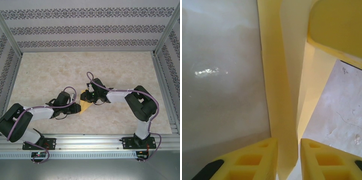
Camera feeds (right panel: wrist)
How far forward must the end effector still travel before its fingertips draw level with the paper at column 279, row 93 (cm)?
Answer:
1.6cm
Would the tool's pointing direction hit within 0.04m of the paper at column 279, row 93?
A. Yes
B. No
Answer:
A
